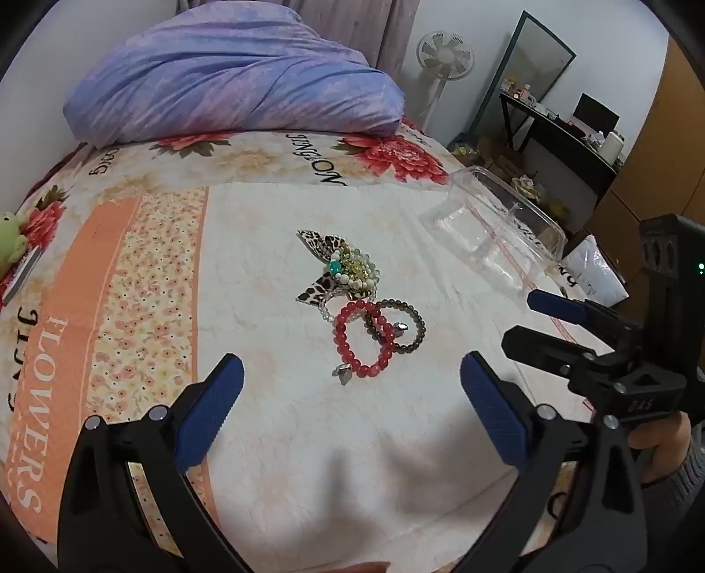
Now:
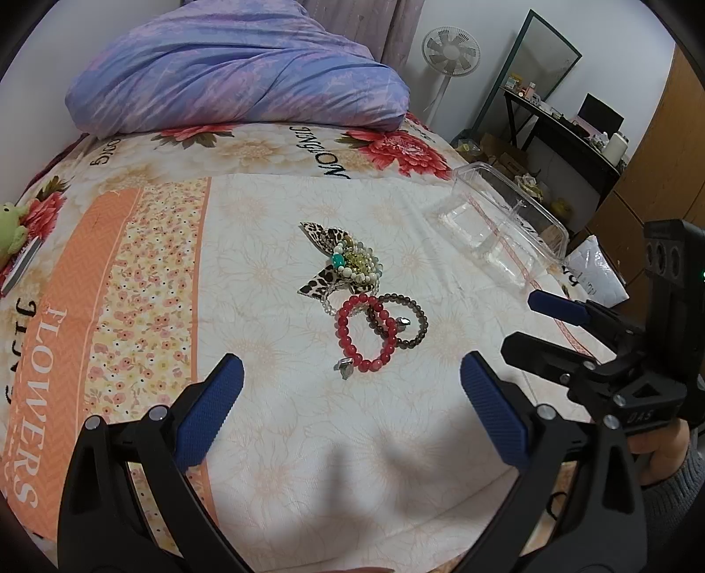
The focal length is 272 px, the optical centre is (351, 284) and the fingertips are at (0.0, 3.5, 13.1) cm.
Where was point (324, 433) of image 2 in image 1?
[325, 439]
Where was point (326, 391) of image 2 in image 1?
[325, 398]
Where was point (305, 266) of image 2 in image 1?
[303, 274]
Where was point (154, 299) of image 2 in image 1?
[155, 308]
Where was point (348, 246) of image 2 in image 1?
[345, 253]
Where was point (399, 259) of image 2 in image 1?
[396, 265]
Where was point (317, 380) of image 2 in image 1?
[317, 387]
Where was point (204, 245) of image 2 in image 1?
[203, 254]
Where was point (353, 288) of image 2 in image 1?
[350, 294]
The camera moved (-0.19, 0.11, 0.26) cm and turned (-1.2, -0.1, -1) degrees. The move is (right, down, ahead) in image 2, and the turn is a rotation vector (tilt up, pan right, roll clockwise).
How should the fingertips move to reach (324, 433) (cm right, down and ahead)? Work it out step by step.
Match in image 1: (325, 439)
Lens distortion: too large to triangulate
Depth ~ 18.5 cm
Right of the camera ~ -2.0 cm
Down from the camera ~ 11.4 cm
Offset = (right, down, depth) - fingertips = (-2.0, 11.4, 18.5) - (0.0, 3.5, 13.1) = (-2.0, 7.9, 5.4) cm
Would the fingertips close on that exact spot? no
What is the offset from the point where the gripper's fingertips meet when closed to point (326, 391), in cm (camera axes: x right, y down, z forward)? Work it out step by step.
Match in image 1: (325, 398)
Lens distortion: small
Corrected for the turn = (325, 398) rotated by (1.2, 0.1, 1) degrees = (324, 391)
Parallax in x = 324 - 326 = -2 px, too small to triangulate
Depth ~ 21.0 cm
Right of the camera ~ -2.0 cm
Down from the camera ~ 8.8 cm
Offset = (right, down, depth) - fingertips = (-2.0, 8.8, 21.0) - (0.0, 3.5, 13.1) = (-2.0, 5.3, 7.9) cm
Would the fingertips close on that exact spot? no
